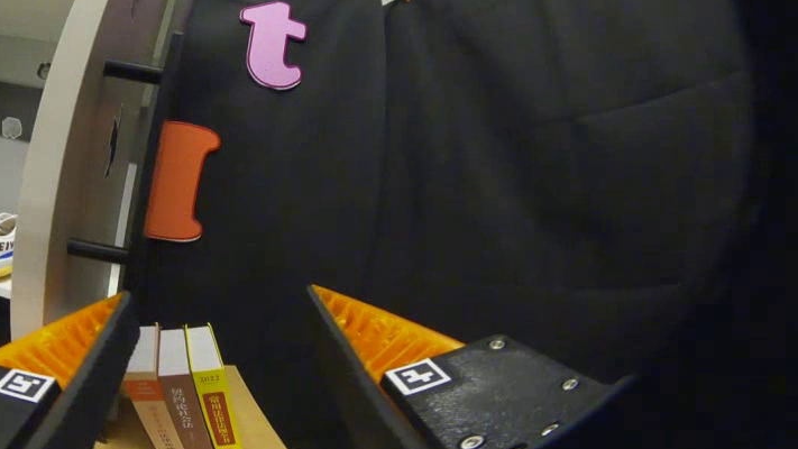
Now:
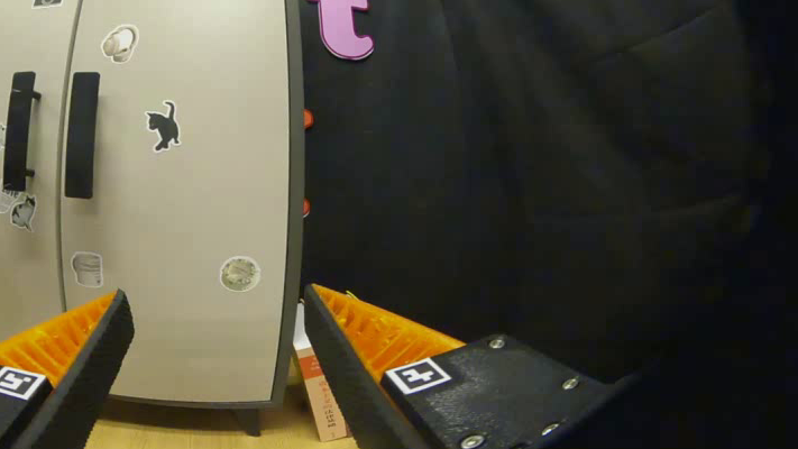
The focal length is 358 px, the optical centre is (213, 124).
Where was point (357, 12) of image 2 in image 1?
[292, 41]
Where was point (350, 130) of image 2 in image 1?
[253, 162]
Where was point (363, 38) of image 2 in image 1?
[291, 68]
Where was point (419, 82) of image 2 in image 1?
[340, 122]
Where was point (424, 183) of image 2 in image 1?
[325, 228]
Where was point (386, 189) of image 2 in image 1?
[281, 228]
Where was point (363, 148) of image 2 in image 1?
[263, 183]
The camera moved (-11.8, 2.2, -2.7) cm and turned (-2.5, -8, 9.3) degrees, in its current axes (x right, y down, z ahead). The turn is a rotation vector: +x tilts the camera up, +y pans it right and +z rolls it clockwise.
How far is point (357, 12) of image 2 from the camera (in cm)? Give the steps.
Same point in image 1: (292, 41)
Lens distortion: too large to triangulate
Depth by eye: about 89.4 cm
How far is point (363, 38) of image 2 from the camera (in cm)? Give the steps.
Same point in image 1: (291, 68)
Lens distortion: too large to triangulate
Depth by eye: about 87.2 cm
